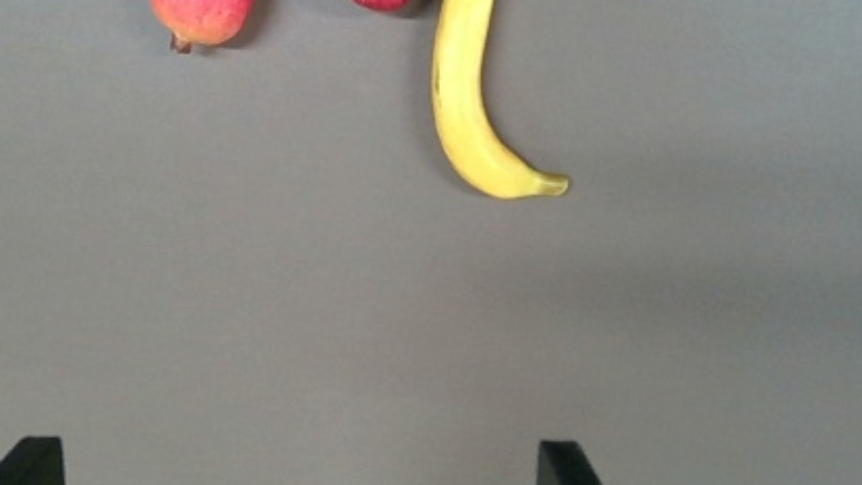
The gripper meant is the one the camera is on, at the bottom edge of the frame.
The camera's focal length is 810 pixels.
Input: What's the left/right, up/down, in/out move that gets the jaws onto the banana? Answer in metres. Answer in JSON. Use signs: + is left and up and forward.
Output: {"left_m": -0.108, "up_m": 0.038, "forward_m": 0.435}
